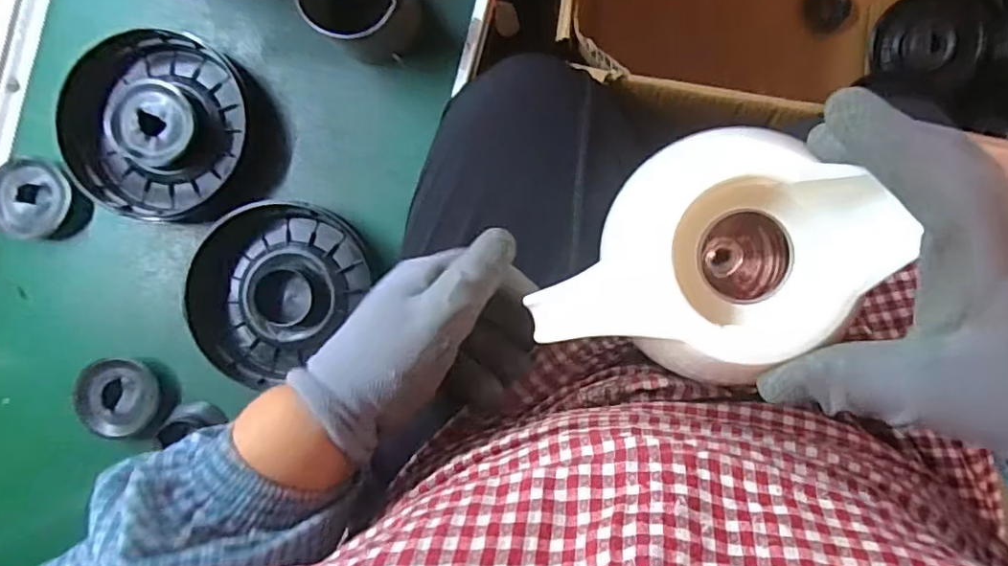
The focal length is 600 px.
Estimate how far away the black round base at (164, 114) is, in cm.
45.0
